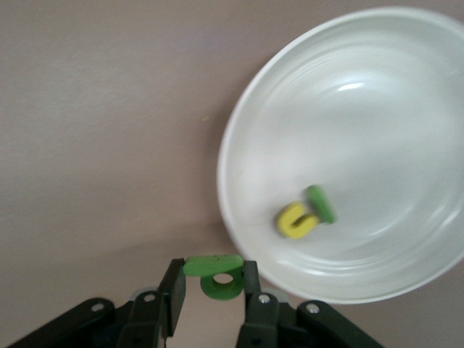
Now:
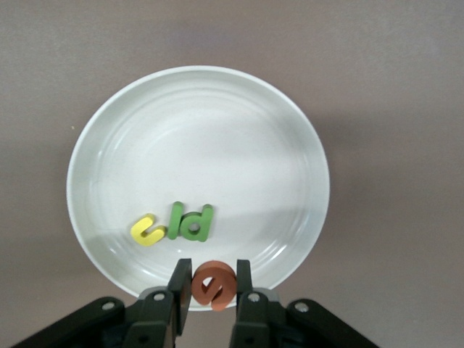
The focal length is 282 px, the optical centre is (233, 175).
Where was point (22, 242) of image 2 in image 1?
[164, 251]
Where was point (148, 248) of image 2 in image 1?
[299, 240]
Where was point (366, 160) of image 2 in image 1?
out of view
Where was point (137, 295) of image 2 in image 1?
[299, 292]
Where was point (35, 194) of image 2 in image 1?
[172, 198]
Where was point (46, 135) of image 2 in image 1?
[179, 131]
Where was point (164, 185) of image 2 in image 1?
[310, 166]
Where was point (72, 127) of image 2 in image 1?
[206, 118]
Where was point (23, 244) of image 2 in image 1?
[165, 253]
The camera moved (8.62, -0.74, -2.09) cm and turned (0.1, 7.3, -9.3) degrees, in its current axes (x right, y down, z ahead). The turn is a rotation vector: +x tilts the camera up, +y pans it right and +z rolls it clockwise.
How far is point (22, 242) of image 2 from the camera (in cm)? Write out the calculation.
Match in image 1: (164, 251)
Lens distortion: small
Corrected for the turn = (164, 251) rotated by (-0.1, -7.3, 9.3) degrees = (112, 239)
Disparity in x = 112 - 22 = 90 px
Pixels from centre = 112 - 233 = -121 px
Depth = (focal length * move right - pixels from centre * move ahead) / disparity = (282 * 8.62 - (-121) * (-2.09)) / 90 = (2430.84 - 252.89) / 90 = 2177.95 / 90 = 24.2 cm
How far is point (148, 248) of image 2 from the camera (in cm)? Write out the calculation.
Match in image 1: (299, 240)
Lens distortion: small
Corrected for the turn = (299, 240) rotated by (-0.1, -7.3, 9.3) degrees = (251, 246)
Disparity in x = 251 - 148 = 103 px
Pixels from centre = 251 - 233 = 18 px
Depth = (focal length * move right - pixels from centre * move ahead) / disparity = (282 * 8.62 - 18 * (-2.09)) / 103 = (2430.84 - (-37.62)) / 103 = 2468.46 / 103 = 24.0 cm
